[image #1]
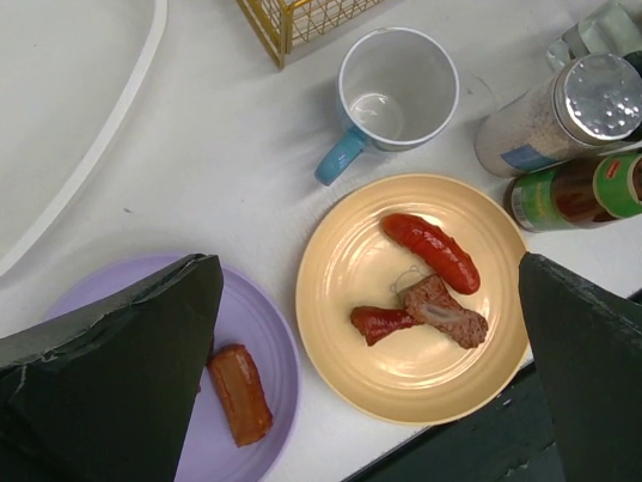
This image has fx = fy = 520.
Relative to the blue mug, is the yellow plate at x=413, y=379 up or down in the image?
down
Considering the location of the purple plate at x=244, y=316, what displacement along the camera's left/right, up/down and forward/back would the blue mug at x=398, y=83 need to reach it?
left: 122 millimetres, down: 184 millimetres and back: 6 millimetres
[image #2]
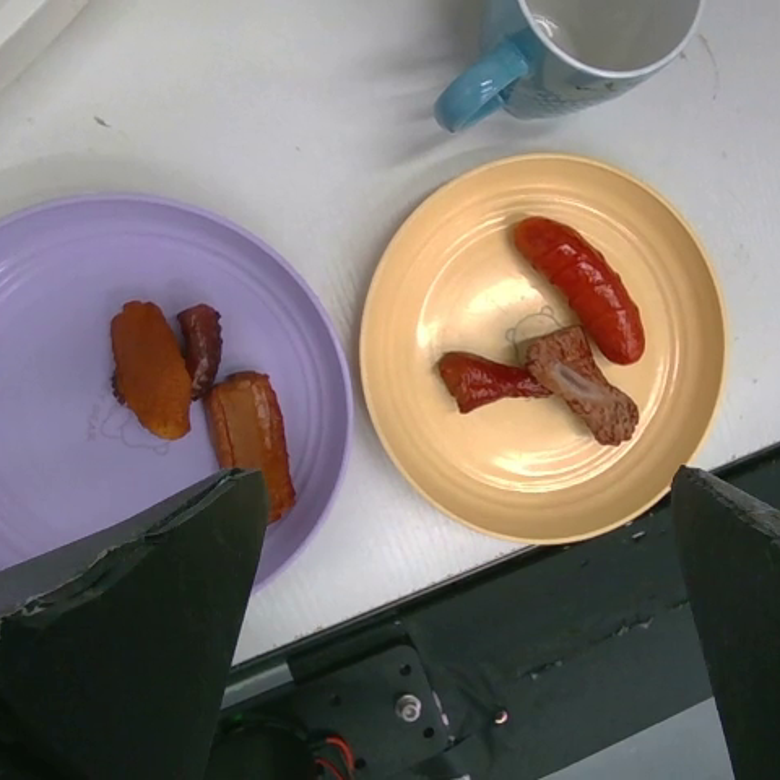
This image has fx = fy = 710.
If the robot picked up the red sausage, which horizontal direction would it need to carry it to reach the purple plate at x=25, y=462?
left
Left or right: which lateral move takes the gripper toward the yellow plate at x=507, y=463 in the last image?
right
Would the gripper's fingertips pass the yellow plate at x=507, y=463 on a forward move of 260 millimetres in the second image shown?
yes
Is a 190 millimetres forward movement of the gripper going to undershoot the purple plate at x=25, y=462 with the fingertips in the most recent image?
no
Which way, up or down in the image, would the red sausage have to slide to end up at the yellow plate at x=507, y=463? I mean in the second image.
down
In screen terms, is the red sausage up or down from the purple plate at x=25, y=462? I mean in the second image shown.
up
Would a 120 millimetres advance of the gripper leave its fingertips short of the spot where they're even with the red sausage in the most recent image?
yes
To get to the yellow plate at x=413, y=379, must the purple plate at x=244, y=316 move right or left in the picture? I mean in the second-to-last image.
right
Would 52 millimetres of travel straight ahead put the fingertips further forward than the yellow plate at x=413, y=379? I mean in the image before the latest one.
no
